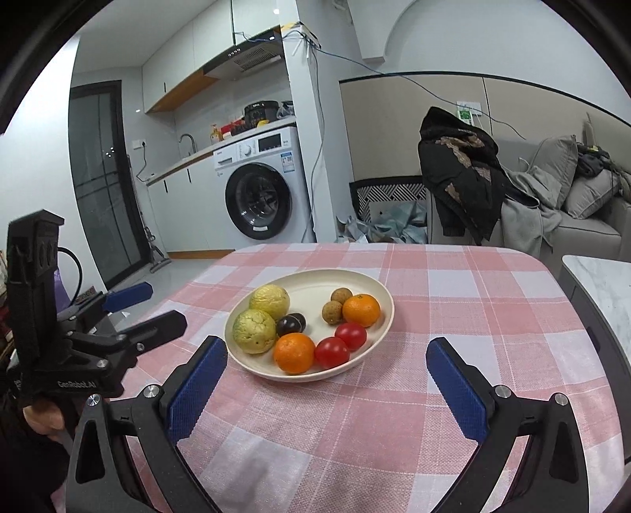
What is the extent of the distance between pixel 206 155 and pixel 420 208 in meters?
1.56

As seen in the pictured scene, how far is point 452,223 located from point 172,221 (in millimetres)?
2203

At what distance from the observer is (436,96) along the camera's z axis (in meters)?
1.15

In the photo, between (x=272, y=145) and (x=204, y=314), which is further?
(x=272, y=145)

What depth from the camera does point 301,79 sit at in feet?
3.13

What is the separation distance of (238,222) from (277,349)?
4.500 feet

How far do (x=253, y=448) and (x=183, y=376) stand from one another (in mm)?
127

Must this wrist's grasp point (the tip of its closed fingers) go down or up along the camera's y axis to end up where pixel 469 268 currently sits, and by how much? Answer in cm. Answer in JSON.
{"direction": "up", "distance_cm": 4.4}

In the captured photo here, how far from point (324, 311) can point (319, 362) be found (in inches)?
2.75

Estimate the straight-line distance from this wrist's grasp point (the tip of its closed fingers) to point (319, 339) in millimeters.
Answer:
132

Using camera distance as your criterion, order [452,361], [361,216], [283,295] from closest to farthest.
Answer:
[452,361]
[283,295]
[361,216]

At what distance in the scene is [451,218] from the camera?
79.2 cm

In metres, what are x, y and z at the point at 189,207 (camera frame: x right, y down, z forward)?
(-1.126, -0.539, 1.703)

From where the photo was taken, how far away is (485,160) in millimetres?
801

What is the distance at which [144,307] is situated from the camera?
1.36 metres

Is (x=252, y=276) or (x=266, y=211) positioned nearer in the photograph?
(x=252, y=276)

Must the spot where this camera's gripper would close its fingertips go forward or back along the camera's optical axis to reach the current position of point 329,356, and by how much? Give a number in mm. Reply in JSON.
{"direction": "forward", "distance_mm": 73}

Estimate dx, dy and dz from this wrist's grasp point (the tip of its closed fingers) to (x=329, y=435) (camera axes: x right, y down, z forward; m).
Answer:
(0.001, 0.088, 0.027)

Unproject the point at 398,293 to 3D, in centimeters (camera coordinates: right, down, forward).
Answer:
(9.6, 2.6, 31.5)

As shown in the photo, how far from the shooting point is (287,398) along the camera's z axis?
194mm

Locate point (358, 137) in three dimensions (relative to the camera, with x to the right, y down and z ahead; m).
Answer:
(0.221, -0.955, 1.501)

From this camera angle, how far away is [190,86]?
4.614 feet

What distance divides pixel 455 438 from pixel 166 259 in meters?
2.61

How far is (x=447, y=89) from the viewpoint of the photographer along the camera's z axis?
109.6 cm

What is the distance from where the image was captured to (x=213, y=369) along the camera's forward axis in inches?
3.63

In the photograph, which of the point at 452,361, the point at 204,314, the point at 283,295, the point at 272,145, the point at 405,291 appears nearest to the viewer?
the point at 452,361

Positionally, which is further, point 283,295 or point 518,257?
point 518,257
